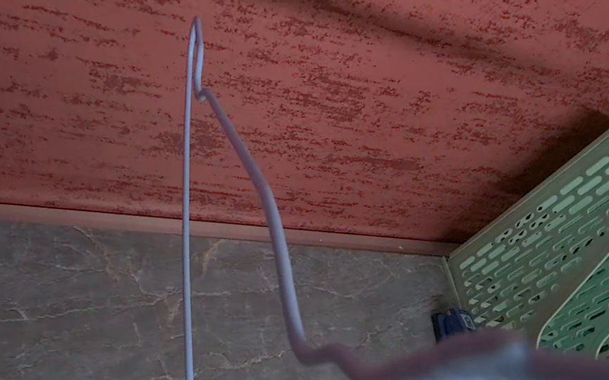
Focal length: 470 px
Estimate depth: the surface at [516, 3]. Give it in metres.
0.412 m

What is the depth value of the surface at [109, 54] (metres)?
0.357 m

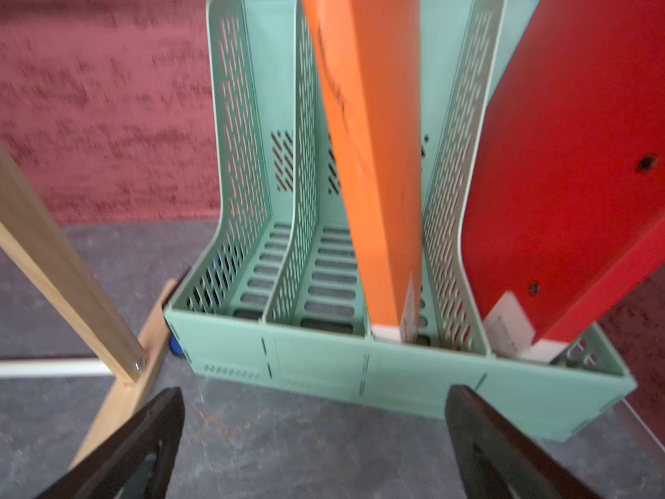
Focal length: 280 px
Estimate depth: the surface at [217, 238]. Give it in metres.
0.287 m

What is the depth value of the surface at [138, 159] (metres)?
0.426 m

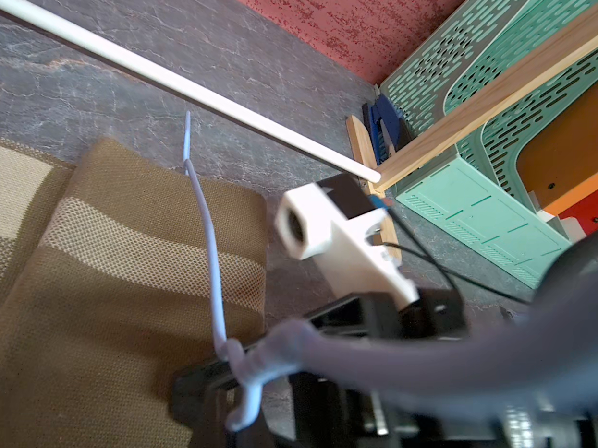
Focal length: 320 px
Estimate depth: the surface at [168, 418]. Give it in metres.
0.157 m

What is the depth value of the surface at [440, 170] (metres)?
0.443 m

